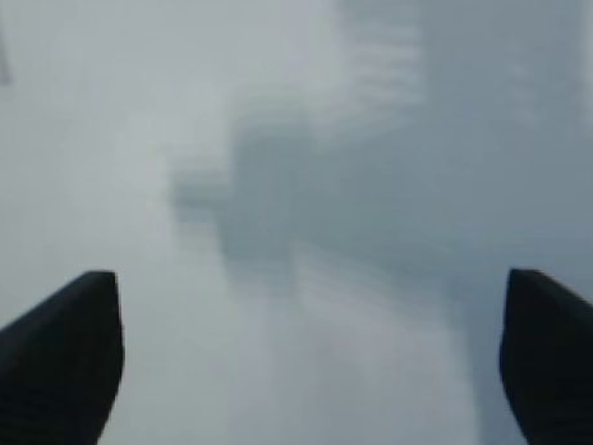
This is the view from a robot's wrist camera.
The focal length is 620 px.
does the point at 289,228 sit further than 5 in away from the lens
yes
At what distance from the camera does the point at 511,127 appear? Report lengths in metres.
about 0.190 m
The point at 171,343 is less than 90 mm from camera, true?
no
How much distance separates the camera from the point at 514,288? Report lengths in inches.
about 4.6 in
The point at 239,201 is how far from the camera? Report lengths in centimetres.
about 19.5 cm
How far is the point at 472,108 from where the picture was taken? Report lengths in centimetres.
about 18.8 cm
